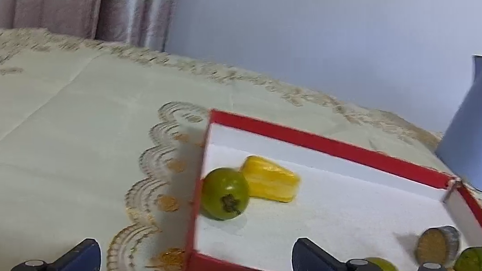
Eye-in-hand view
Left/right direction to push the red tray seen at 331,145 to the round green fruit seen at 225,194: left.
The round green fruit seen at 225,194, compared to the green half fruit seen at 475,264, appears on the left side in the image.
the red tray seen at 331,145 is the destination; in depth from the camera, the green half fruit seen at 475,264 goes farther
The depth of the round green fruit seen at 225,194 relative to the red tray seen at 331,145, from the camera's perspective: closer.
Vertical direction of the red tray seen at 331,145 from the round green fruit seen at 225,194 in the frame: up
